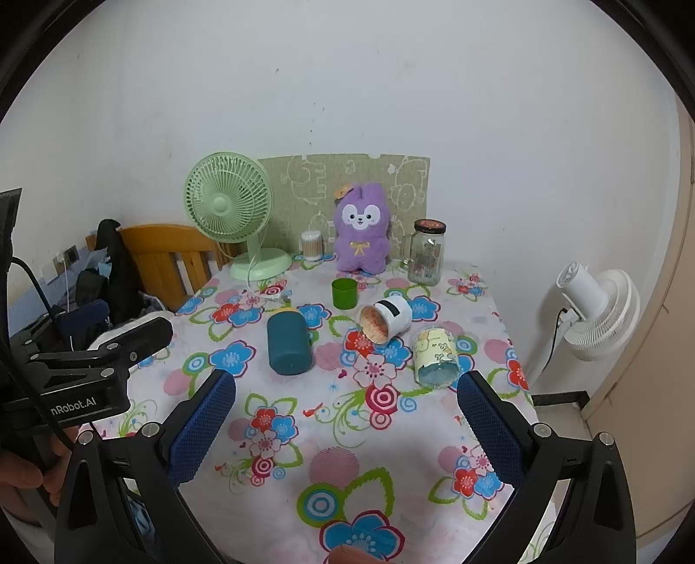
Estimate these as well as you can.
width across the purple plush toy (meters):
0.123
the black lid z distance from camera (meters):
0.541
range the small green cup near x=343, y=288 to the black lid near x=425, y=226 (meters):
0.221
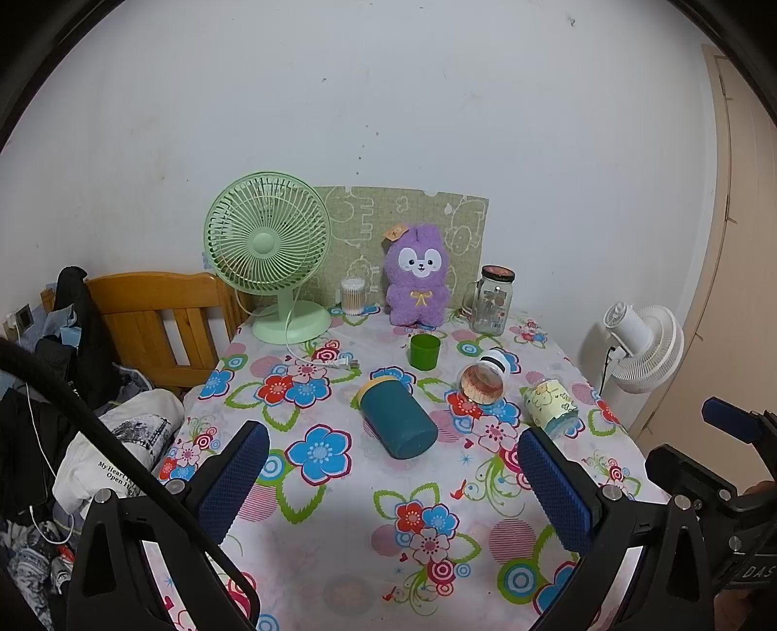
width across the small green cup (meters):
0.049
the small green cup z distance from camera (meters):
0.531
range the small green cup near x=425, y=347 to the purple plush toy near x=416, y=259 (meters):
0.194
